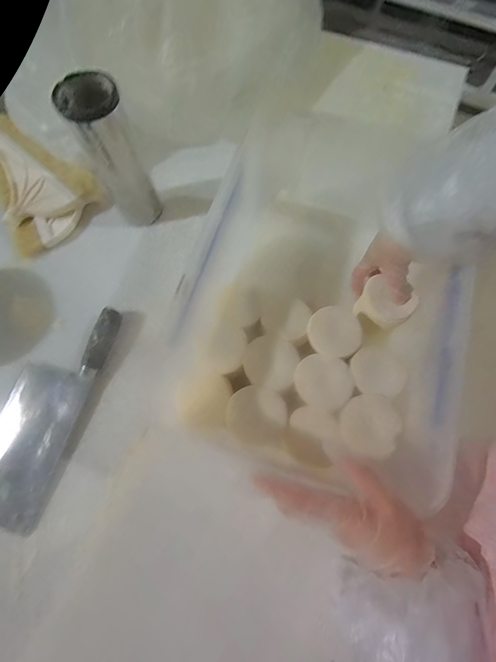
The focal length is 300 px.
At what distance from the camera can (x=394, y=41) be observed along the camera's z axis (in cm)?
201.6

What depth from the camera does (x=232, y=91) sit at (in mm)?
562

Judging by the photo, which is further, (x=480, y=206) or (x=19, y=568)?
(x=19, y=568)

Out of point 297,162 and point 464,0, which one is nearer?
point 297,162

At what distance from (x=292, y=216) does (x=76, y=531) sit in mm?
544

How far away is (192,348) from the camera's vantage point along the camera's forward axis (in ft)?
1.244

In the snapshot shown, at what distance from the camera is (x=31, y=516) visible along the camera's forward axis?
384 millimetres

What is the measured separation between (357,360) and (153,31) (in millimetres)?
633

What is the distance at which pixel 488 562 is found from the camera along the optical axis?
216mm

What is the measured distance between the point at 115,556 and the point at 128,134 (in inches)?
21.20

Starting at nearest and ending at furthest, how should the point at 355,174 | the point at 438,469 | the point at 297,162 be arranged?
the point at 438,469, the point at 355,174, the point at 297,162

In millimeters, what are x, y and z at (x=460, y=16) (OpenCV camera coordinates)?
(1080, -1596, 1546)

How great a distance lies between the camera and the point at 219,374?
371mm

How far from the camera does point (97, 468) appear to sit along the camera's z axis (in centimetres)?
40.7

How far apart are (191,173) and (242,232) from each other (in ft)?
0.669

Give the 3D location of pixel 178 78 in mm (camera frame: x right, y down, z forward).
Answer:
(-120, -434, 523)

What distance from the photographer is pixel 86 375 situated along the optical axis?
1.405 feet

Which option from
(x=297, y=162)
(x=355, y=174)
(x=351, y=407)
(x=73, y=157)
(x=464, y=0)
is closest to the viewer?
(x=351, y=407)

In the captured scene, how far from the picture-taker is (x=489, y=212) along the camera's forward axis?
0.901 feet

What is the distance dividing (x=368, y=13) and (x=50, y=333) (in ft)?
8.532

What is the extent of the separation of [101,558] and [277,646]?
0.225 m

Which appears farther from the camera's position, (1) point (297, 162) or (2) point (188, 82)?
(1) point (297, 162)

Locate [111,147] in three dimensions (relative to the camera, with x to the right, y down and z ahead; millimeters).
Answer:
(-181, -242, 402)
